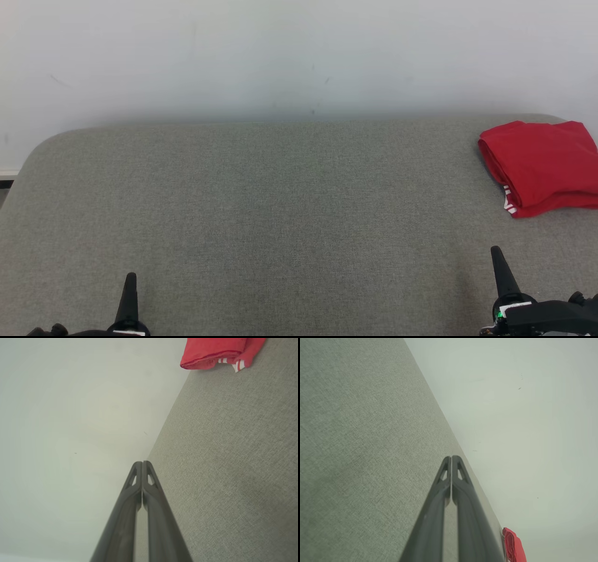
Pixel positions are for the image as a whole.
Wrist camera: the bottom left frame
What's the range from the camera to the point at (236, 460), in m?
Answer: The point at (236, 460) sits about 0.175 m away.
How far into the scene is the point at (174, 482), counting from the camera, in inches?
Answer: It's 11.0 in away.
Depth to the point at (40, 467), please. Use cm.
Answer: It's 57.8 cm away.
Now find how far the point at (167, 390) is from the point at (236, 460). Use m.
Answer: The distance is about 0.466 m.
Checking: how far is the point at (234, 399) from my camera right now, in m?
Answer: Close to 0.213 m.
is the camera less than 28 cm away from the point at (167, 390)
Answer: no
